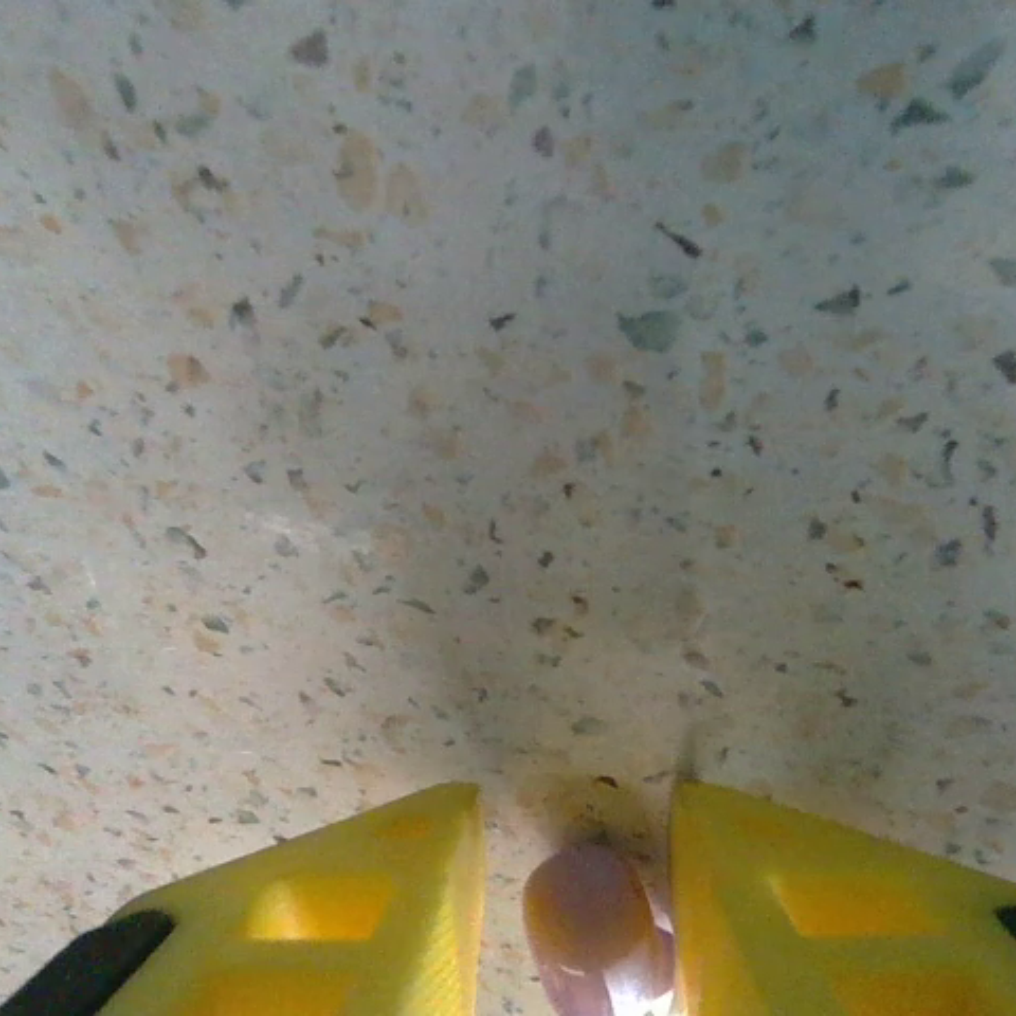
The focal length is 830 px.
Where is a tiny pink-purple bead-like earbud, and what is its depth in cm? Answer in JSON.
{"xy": [600, 947], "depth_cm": 8.8}
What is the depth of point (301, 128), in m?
0.063
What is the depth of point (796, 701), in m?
0.081
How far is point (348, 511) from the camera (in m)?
0.080
